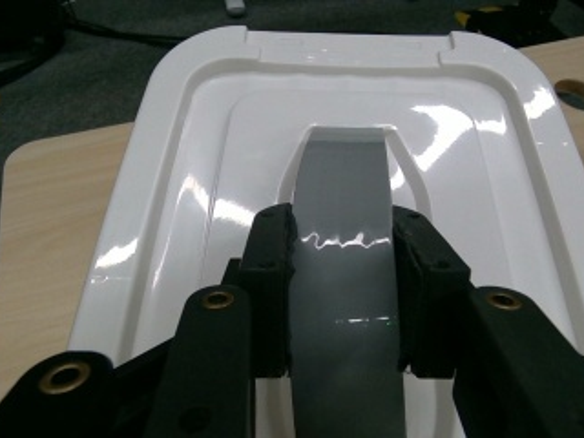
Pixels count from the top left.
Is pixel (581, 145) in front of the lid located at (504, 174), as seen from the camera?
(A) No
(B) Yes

(A)

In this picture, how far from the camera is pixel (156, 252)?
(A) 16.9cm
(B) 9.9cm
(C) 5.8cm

(A)

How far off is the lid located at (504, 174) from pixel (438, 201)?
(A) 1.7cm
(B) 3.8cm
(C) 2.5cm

(B)

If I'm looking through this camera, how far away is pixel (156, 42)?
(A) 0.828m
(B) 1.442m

(B)

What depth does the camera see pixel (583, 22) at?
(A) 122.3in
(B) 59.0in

(B)

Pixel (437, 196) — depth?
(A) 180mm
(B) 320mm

(A)

